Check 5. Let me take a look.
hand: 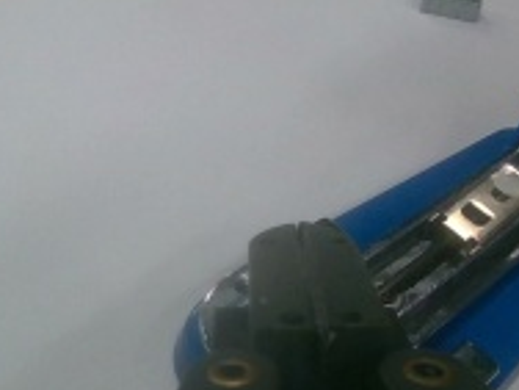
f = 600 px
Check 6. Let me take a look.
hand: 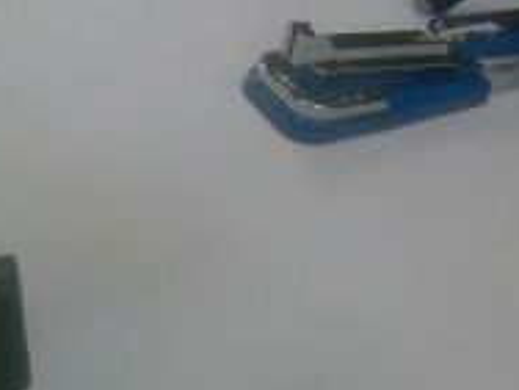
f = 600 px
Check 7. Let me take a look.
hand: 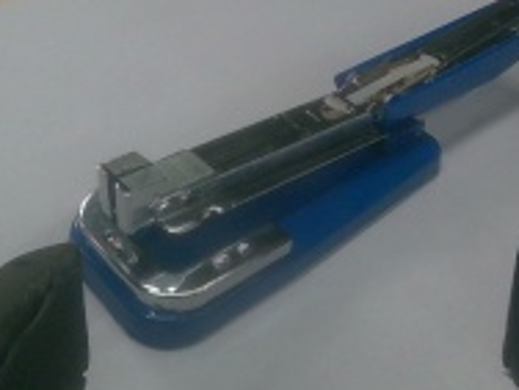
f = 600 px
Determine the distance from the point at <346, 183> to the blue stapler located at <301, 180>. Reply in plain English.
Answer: About 20 mm.
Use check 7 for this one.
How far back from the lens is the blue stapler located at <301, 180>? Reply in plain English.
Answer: Approximately 192 mm.
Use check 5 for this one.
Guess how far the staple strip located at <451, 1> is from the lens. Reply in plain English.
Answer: Around 256 mm.
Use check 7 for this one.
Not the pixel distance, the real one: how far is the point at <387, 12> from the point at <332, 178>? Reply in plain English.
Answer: Roughly 165 mm.
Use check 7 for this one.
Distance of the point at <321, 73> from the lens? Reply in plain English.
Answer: 278 mm or so.
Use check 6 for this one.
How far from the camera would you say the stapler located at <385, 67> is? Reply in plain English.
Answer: I'd say 294 mm.
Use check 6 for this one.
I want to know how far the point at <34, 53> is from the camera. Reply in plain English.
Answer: 288 mm.
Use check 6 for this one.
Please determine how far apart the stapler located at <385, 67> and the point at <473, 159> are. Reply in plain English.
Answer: Looks like 60 mm.
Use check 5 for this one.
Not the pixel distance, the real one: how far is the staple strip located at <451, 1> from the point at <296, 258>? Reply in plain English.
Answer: About 197 mm, straight-line.
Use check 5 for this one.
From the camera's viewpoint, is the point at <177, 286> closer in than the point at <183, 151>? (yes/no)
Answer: Yes
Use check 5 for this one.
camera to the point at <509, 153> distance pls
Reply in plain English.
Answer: Approximately 152 mm.
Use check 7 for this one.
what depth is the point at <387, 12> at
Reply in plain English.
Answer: That's 330 mm.
